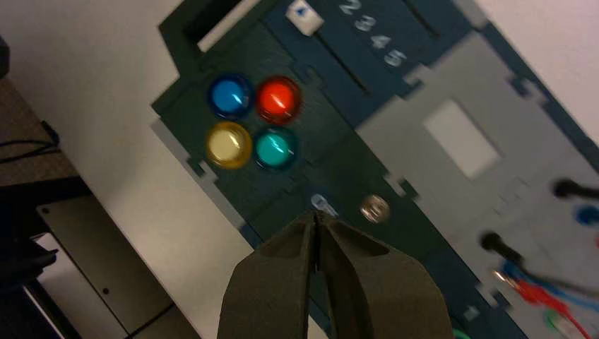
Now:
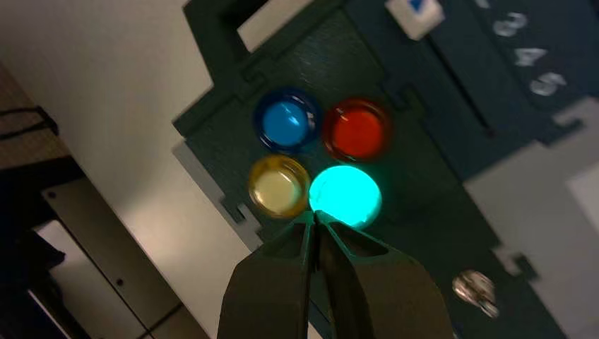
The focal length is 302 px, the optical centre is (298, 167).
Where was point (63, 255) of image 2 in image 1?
[53, 254]
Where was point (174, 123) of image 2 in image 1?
[152, 104]
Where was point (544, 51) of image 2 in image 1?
[389, 39]
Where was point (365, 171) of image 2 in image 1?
[286, 128]
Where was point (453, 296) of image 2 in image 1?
[361, 216]
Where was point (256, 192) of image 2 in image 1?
[211, 147]
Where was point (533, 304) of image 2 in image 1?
[419, 218]
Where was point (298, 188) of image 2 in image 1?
[241, 144]
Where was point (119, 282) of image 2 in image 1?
[105, 290]
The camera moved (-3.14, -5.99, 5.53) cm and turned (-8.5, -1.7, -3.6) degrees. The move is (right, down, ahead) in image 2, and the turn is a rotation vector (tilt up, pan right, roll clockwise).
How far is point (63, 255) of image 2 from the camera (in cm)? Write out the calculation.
Same point in image 1: (53, 254)
Lens distortion: small
Corrected for the turn = (53, 254) rotated by (8.5, 1.7, 3.6) degrees = (70, 191)
Disparity in y = 191 − 255 = -64 px
Pixels from centre = 191 − 167 = 24 px
Depth = (focal length × move down − pixels from centre × move ahead) / disparity = (302 × (-5.99) − 24 × 5.53) / (-64) = (-1808.98 − 132.72) / (-64) = -1941.7 / (-64) = 30.3 cm
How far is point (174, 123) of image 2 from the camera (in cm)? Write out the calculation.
Same point in image 1: (152, 104)
Lens distortion: small
Corrected for the turn = (152, 104) rotated by (8.5, 1.7, 3.6) degrees = (162, 47)
Disparity in y = 47 − 123 = -76 px
Pixels from centre = 47 − 167 = -120 px
Depth = (focal length × move down − pixels from centre × move ahead) / disparity = (302 × (-5.99) − (-120) × 5.53) / (-76) = (-1808.98 − (-663.6)) / (-76) = -1145.38 / (-76) = 15.1 cm
